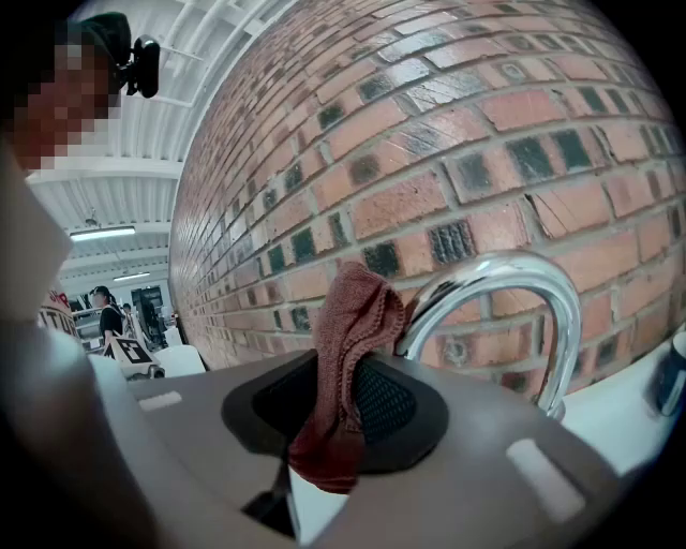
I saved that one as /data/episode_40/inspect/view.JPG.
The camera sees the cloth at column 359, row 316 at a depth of 0.096 meters.
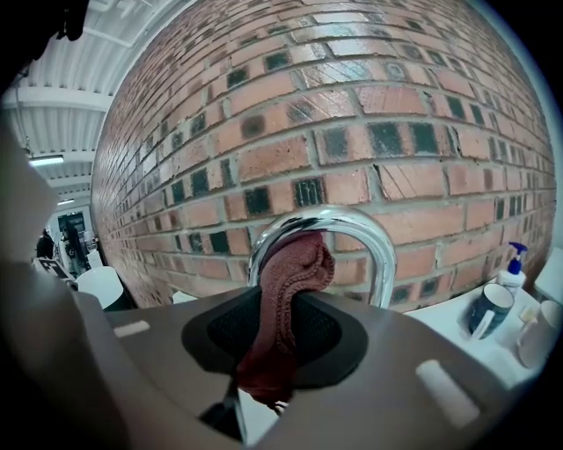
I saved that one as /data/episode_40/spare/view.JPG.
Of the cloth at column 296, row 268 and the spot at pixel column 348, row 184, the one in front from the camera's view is the cloth at column 296, row 268.
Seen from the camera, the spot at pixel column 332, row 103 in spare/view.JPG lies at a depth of 0.142 meters.
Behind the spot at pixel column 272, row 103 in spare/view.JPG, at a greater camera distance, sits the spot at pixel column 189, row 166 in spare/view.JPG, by 0.067 meters.
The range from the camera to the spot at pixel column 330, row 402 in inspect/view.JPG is 0.088 meters.
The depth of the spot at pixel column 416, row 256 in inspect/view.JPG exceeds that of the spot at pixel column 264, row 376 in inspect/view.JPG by 0.107 meters.
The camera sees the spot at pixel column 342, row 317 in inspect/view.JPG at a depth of 0.097 meters.
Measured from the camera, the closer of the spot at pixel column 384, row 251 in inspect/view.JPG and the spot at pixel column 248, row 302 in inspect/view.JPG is the spot at pixel column 384, row 251 in inspect/view.JPG.
